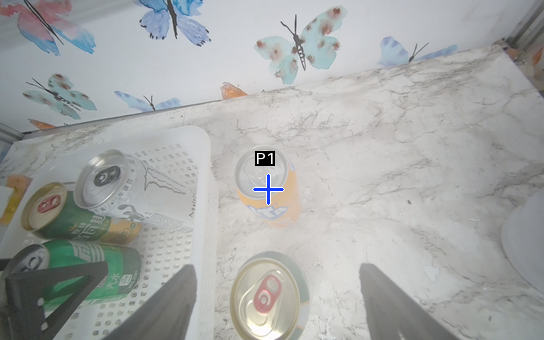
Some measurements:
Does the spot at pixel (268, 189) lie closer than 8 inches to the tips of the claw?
yes
